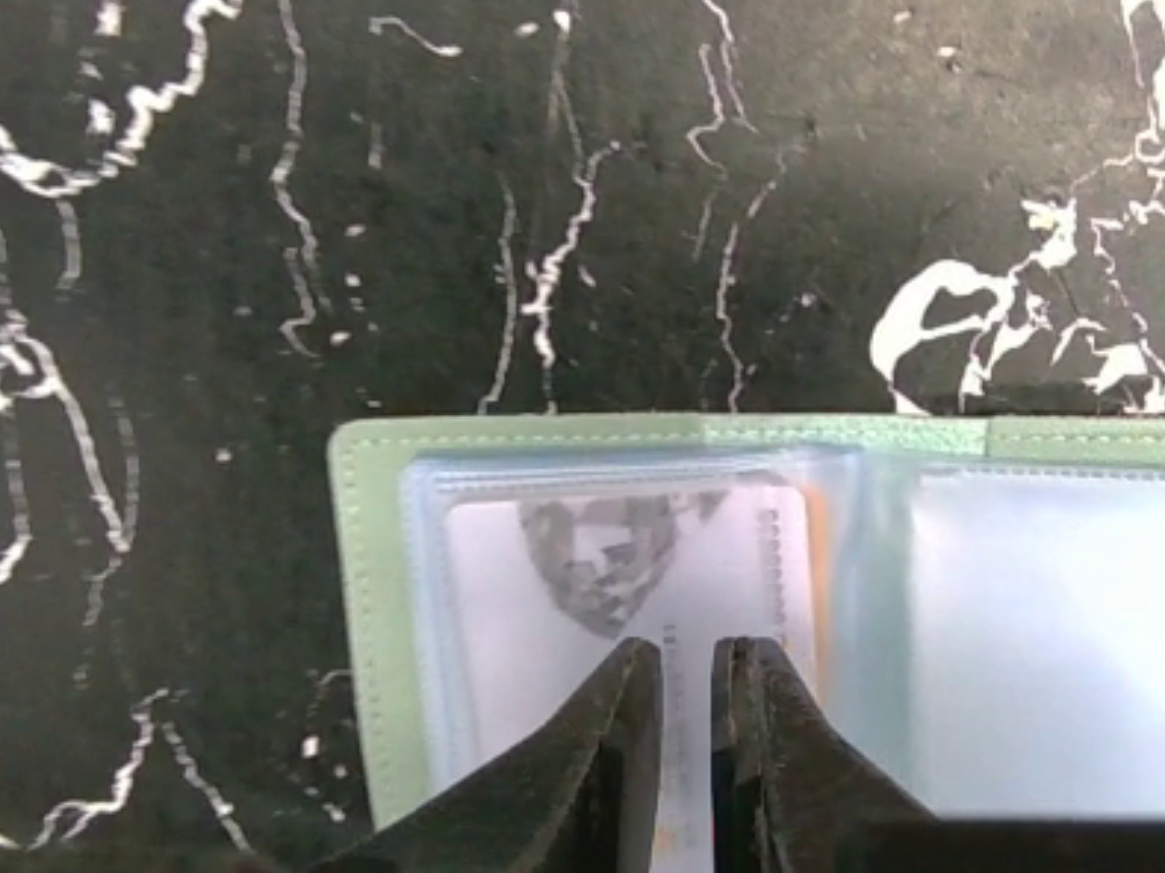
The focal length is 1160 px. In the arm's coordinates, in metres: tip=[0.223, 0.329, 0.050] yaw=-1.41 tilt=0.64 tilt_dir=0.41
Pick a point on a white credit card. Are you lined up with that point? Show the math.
White credit card: pixel (558, 576)
Going straight down, the gripper lands at: (721, 597)
Offset right in the picture: about -0.025 m
Offset up in the picture: about 0.002 m
Picture right, in the arm's axes = (cos(yaw), sin(yaw)) = (cos(-1.41), sin(-1.41)) = (0.160, -0.987)
Picture up, in the arm's axes = (-sin(yaw), cos(yaw)) = (0.987, 0.160)
Move = offset right * picture right + offset up * picture up = -0.025 * (0.160, -0.987) + 0.002 * (0.987, 0.160) = (-0.002, 0.025) m
New position = tip + move = (0.223, 0.329) + (-0.002, 0.025) = (0.221, 0.354) m
Length of the move = sqrt((-0.002)^2 + 0.025^2) = 0.025 m
Lined up (within 0.02 m)? 0.025 >= 0.02, so no
